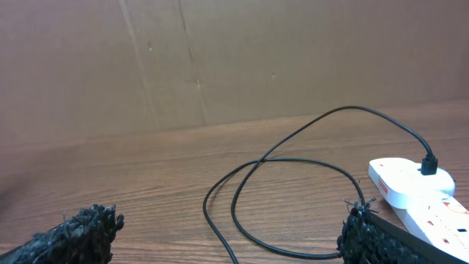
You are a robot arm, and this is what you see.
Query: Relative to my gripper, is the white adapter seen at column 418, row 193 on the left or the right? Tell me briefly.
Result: Right, as far as I can tell.
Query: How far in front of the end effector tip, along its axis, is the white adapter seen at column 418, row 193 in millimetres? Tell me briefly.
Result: 139 mm in the pointing direction.
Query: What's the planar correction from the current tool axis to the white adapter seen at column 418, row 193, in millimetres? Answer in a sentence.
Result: It's 205 mm right and 101 mm down in the gripper's frame.
